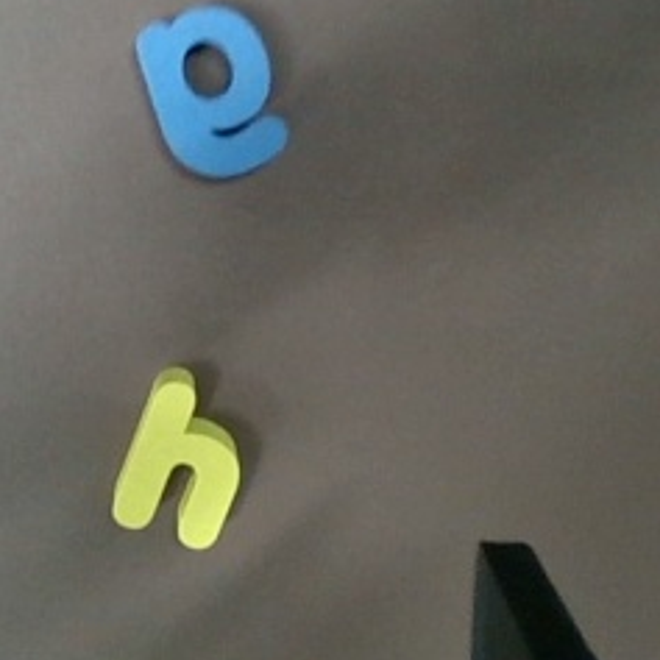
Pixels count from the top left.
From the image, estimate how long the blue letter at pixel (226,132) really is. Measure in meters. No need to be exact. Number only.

0.03

